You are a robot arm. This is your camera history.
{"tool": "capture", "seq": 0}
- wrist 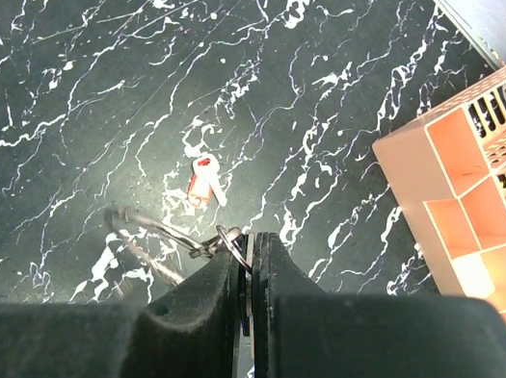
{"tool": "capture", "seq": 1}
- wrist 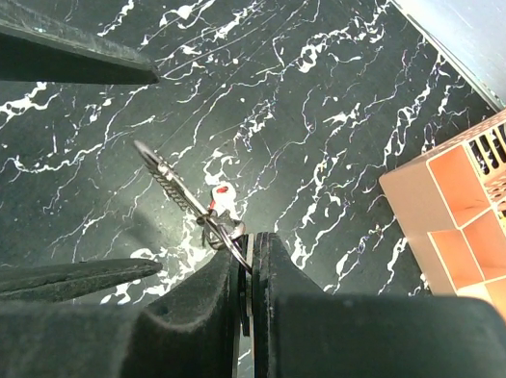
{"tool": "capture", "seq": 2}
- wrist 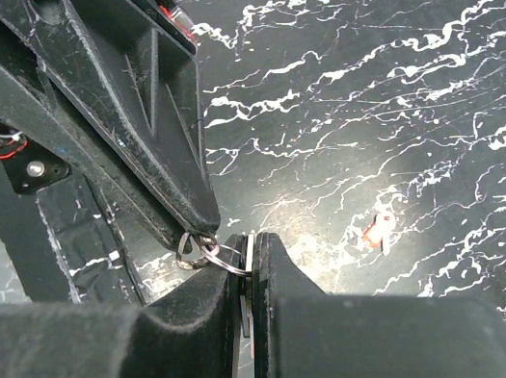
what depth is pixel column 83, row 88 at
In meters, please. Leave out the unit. 0.112
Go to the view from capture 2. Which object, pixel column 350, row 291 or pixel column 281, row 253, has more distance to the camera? pixel column 350, row 291
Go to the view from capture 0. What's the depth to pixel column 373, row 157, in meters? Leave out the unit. 0.452
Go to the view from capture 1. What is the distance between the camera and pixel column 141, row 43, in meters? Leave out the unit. 0.421
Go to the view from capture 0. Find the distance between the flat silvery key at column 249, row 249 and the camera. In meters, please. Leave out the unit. 0.119
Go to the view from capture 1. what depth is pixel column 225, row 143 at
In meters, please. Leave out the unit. 0.429
